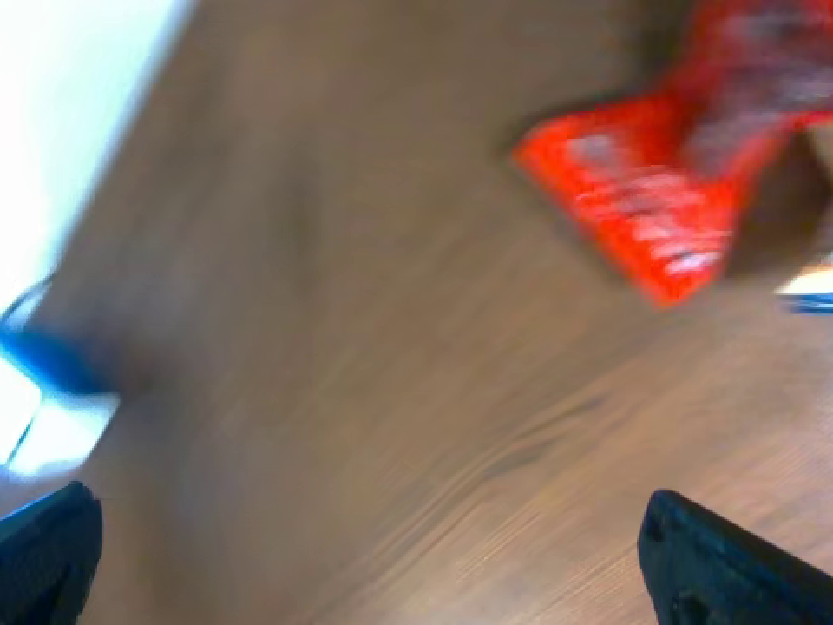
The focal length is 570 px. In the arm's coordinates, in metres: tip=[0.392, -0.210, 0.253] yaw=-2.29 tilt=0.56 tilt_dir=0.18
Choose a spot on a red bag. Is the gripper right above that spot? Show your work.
Red bag: pixel (648, 164)
Spot straight below the gripper: (569, 333)
Gap right in the image ≈ 0.038 m
Gap up in the image ≈ 0.096 m
Image right, in the arm's axes = (cos(yaw), sin(yaw)) = (cos(-2.29), sin(-2.29)) = (-0.659, -0.752)
Image up, in the arm's axes = (-sin(yaw), cos(yaw)) = (0.752, -0.659)
Move = gap right × image right + gap up × image up = 0.038 × (-0.659, -0.752) + 0.096 × (0.752, -0.659) = (0.047, -0.092) m
Target = tip + move = (0.392, -0.210) + (0.047, -0.092) = (0.439, -0.302) m
Length of the move = √(0.047² + (-0.092)²) = 0.103 m
Lined up (within 0.02 m)? 0.103 ≥ 0.02, so no
